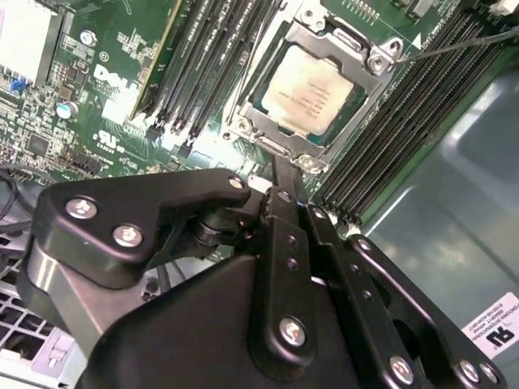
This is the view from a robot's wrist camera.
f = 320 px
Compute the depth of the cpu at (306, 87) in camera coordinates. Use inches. It's 7.2 in away.
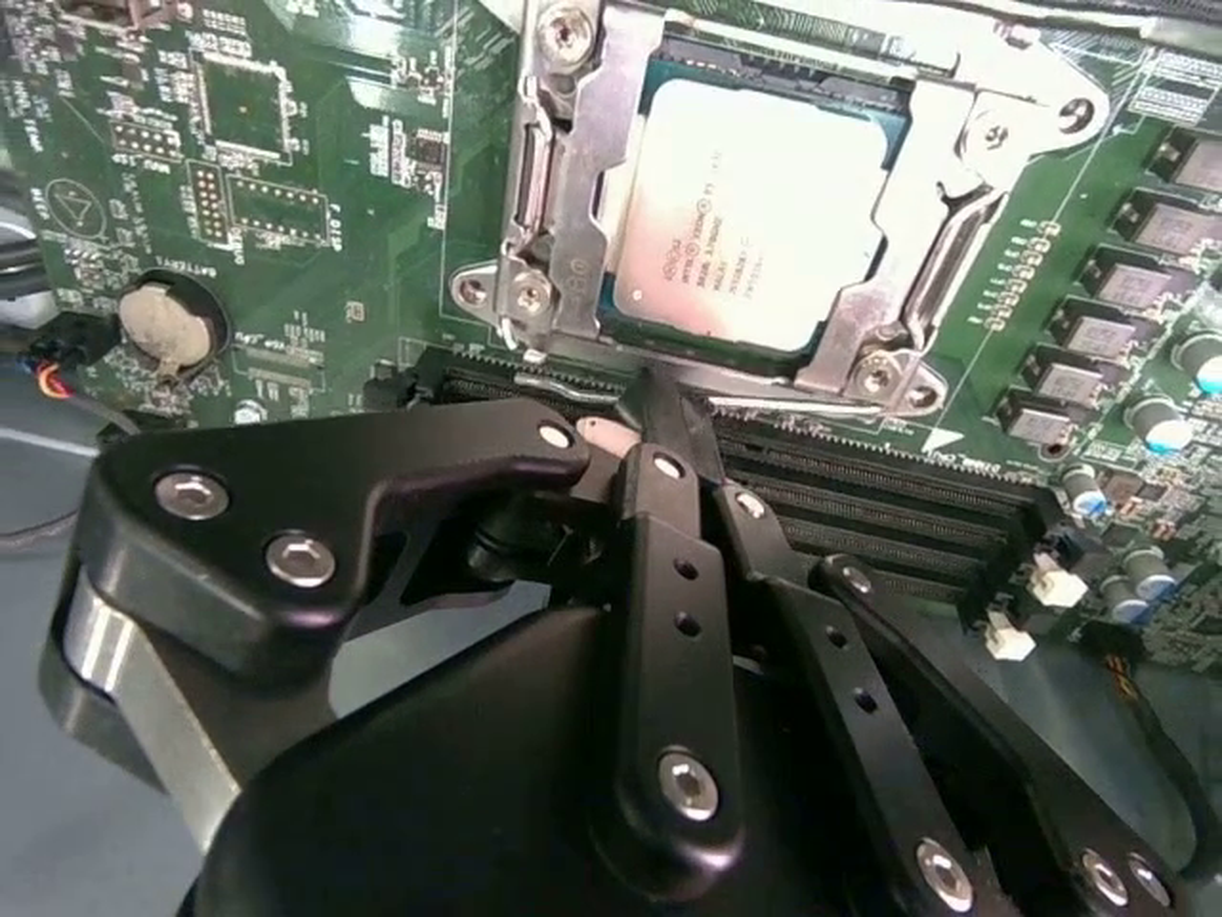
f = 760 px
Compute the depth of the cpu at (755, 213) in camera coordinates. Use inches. It's 5.1 in away.
